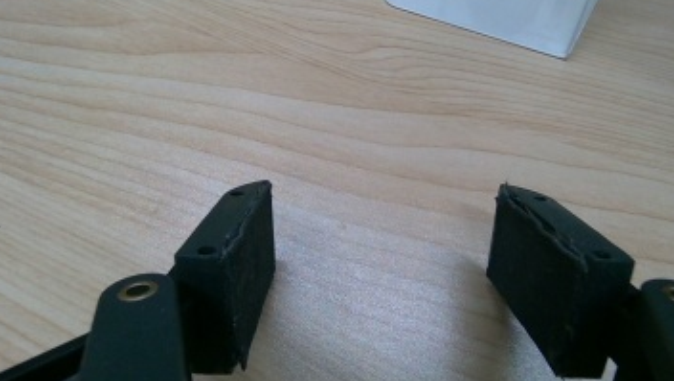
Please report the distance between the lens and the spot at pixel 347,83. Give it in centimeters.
15.5 centimeters

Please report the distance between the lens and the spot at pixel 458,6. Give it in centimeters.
19.0 centimeters

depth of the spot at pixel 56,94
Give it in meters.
0.147 meters

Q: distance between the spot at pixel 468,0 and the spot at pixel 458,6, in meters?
0.008 meters

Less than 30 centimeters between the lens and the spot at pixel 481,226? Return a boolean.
true

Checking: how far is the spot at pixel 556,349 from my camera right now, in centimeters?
7.1 centimeters

